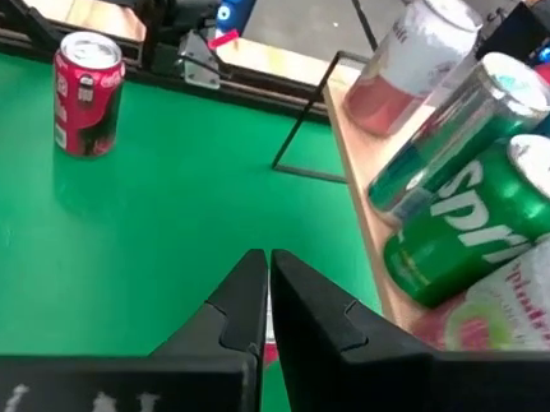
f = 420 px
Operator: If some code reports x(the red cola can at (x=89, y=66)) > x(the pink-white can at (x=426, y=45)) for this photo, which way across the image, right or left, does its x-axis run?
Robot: Left.
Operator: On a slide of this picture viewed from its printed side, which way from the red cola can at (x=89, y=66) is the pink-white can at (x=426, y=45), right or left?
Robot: Right.
